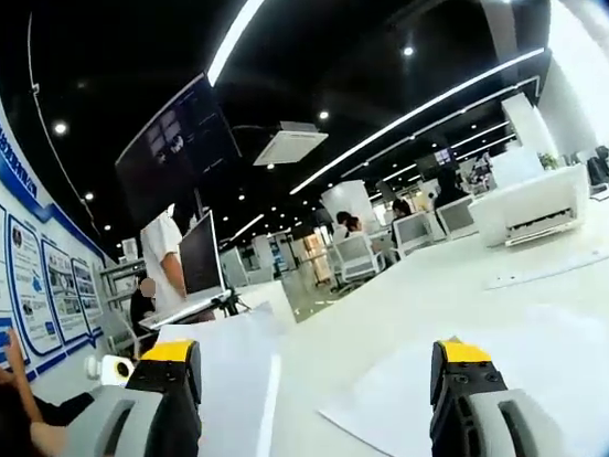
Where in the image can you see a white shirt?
(158,236)

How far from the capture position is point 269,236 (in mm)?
5403

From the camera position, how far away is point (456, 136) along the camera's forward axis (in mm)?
4795

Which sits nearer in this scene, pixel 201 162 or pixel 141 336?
pixel 201 162

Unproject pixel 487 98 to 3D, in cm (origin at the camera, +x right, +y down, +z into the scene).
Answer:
(389.5, -291.1, 328.2)

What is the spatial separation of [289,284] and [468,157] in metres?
5.544

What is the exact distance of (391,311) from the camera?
1.454 ft

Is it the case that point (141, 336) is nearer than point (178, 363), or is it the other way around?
point (178, 363)

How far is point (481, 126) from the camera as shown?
4.287 m

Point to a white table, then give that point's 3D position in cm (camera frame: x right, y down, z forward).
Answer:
(404, 304), at (21.7, 16.4, 45.5)

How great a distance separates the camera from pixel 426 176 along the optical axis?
292.4cm

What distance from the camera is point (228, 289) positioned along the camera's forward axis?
626mm

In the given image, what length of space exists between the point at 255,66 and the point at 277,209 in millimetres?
3632

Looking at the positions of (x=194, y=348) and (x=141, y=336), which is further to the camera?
(x=141, y=336)

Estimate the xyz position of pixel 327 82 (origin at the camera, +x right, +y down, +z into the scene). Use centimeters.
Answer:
(27.4, -193.0, 262.1)

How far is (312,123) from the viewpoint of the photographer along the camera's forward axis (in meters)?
3.490

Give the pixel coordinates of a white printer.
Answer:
(531, 210)

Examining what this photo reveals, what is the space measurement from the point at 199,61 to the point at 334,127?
8.610ft

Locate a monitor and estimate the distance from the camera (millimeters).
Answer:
(202, 255), 692 millimeters

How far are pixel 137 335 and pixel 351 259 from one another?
104.43 inches

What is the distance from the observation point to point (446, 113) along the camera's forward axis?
3971 mm
